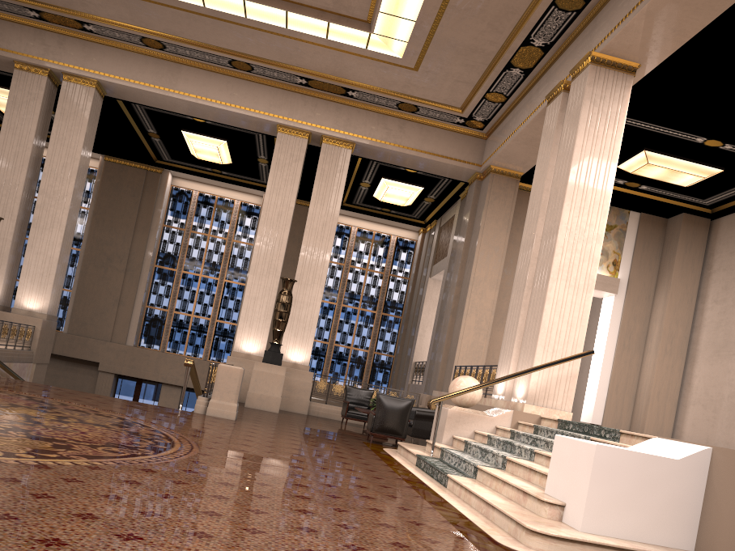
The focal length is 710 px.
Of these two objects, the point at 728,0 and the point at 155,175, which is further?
the point at 155,175

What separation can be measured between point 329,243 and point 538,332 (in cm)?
732

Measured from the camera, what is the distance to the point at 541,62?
1336 cm

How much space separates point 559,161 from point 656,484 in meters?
6.91

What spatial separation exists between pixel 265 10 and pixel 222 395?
24.0 feet

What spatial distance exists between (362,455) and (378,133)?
31.6ft

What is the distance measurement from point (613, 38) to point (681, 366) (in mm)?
9064

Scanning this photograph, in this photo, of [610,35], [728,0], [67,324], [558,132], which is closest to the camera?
[728,0]

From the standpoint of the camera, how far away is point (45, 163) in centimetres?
1613

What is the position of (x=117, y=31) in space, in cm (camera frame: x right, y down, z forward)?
(-526, -510, 1589)

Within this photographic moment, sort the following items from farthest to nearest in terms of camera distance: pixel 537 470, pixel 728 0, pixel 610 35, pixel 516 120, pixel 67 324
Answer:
pixel 67 324 → pixel 516 120 → pixel 610 35 → pixel 728 0 → pixel 537 470

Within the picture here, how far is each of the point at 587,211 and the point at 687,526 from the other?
20.2 feet

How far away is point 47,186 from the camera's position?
633 inches

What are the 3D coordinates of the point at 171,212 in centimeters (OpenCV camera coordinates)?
(-635, -200, 2363)

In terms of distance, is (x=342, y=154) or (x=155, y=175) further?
(x=155, y=175)

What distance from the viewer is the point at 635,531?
5132 mm

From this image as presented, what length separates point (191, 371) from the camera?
1129cm

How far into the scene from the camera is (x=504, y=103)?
15.3 metres

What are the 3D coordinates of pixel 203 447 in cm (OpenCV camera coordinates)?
(-161, 169, 689)

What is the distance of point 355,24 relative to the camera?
13746mm

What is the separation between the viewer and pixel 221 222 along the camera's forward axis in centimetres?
2377

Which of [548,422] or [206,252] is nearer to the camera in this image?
[548,422]

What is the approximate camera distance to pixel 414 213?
22.8 m
